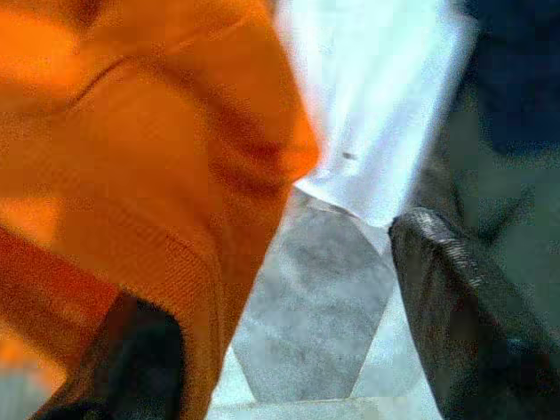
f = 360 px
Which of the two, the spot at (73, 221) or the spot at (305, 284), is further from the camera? The spot at (305, 284)
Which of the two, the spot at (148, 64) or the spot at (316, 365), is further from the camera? The spot at (316, 365)
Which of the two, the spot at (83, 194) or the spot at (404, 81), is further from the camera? The spot at (404, 81)
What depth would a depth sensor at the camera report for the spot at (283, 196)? 0.12 m
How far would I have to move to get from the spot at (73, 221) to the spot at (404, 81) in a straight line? 0.68 m
